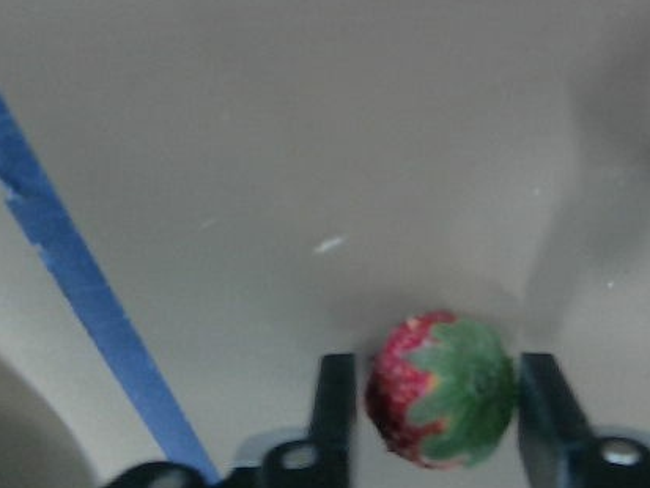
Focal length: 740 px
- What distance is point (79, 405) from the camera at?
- about 17.1cm
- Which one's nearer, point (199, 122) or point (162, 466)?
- point (162, 466)
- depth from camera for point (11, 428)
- about 17.4cm
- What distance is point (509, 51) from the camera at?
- about 12.3cm
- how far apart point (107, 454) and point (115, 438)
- about 0.6cm
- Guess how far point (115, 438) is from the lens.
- about 17.8cm
